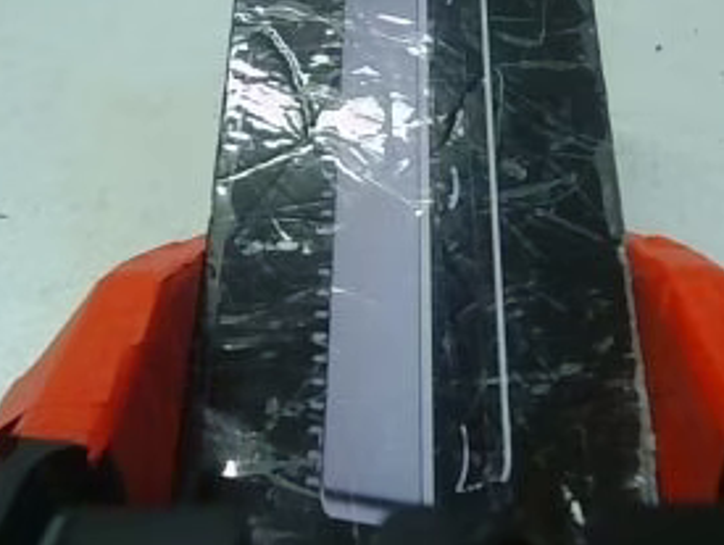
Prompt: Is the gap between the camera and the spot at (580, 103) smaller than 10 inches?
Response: Yep

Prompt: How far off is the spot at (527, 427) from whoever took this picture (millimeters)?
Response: 99 millimeters

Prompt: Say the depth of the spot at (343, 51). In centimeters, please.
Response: 13.4 centimeters

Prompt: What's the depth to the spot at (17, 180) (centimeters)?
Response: 16.1 centimeters

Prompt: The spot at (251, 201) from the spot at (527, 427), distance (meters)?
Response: 0.053 meters

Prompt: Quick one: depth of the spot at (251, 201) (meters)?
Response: 0.120 meters

